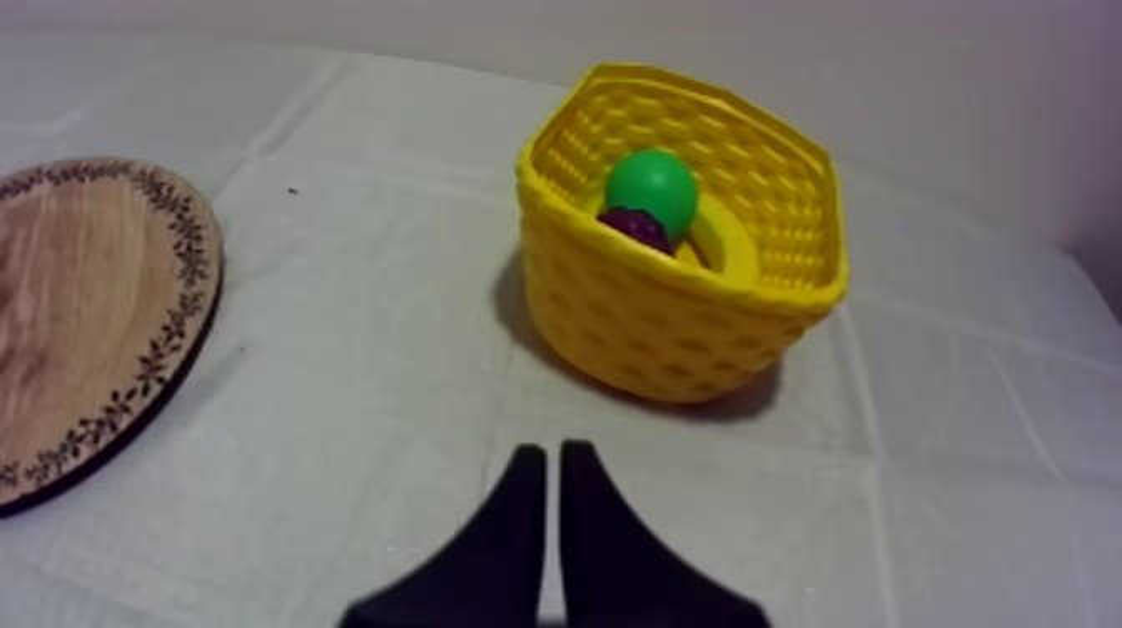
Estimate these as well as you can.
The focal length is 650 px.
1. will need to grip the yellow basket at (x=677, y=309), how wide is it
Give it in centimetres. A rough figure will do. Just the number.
16
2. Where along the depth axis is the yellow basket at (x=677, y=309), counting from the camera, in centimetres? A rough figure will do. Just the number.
29
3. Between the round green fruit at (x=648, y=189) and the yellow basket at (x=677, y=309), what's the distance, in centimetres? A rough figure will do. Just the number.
14
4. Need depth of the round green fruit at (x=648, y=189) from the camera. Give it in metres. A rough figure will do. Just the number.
0.41
